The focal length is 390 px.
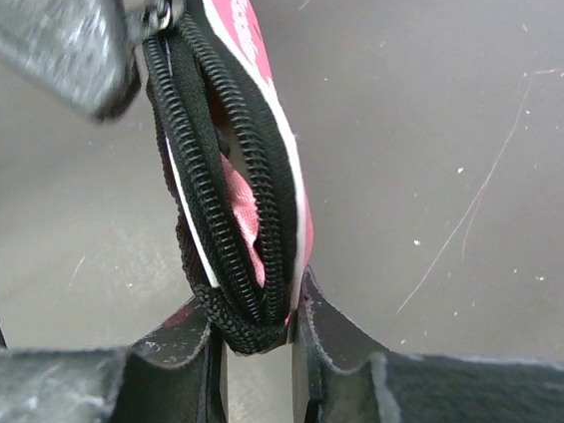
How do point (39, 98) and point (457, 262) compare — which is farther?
point (39, 98)

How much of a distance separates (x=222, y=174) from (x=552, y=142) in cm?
39.9

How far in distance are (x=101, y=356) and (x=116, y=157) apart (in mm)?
384

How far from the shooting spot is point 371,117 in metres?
0.396

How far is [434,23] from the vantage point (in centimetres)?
46.3

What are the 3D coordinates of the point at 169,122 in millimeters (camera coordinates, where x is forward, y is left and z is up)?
(86, 25, 20)

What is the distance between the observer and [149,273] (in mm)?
321

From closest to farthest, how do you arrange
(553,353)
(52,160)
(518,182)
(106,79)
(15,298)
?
(106,79)
(553,353)
(15,298)
(518,182)
(52,160)

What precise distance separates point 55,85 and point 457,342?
0.301 m

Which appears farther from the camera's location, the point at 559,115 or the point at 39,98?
the point at 39,98

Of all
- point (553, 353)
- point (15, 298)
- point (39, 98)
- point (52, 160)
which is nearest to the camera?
point (553, 353)

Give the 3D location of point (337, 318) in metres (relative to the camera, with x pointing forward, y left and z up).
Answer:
(0.094, -0.013, -0.026)

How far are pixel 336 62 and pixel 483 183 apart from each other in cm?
20.2

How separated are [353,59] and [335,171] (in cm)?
15.3

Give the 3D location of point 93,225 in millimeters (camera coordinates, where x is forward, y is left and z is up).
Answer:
(344, 168, -13)

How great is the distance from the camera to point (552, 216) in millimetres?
336

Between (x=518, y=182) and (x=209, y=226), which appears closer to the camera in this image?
(x=209, y=226)

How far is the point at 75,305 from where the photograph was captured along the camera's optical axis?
1.013ft

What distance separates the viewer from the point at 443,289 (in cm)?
30.8

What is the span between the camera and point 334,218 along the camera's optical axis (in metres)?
0.341

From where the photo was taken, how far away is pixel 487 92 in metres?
0.409

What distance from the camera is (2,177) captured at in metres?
0.374

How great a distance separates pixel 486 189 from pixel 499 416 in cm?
36.4
